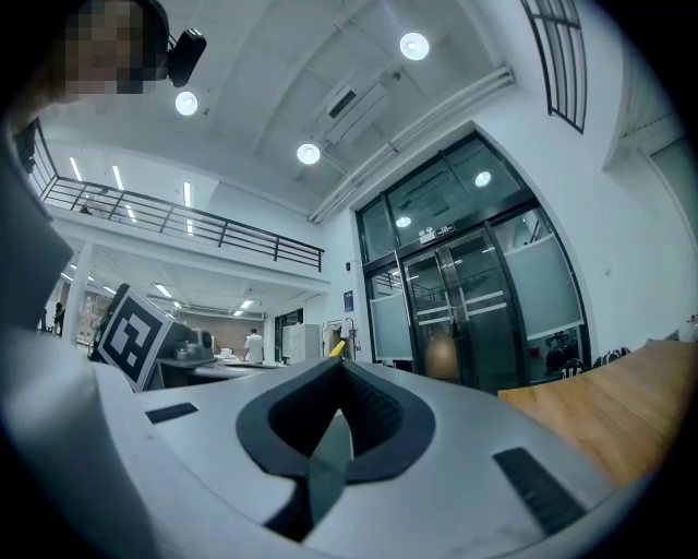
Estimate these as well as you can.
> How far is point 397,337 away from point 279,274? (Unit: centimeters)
about 277.4 centimeters
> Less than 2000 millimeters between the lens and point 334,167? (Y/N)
N
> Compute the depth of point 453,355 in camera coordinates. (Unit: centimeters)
about 206.2 centimeters
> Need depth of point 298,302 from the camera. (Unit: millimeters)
about 5199 millimeters
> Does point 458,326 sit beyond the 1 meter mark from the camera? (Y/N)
Y
